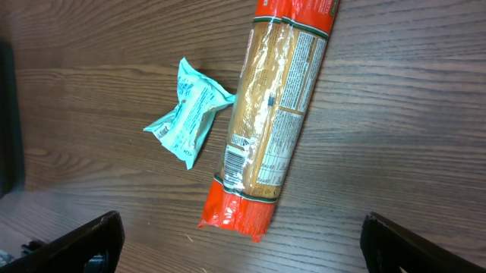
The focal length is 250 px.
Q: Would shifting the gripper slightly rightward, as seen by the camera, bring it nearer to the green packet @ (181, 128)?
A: no
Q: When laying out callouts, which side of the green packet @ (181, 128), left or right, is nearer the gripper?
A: right
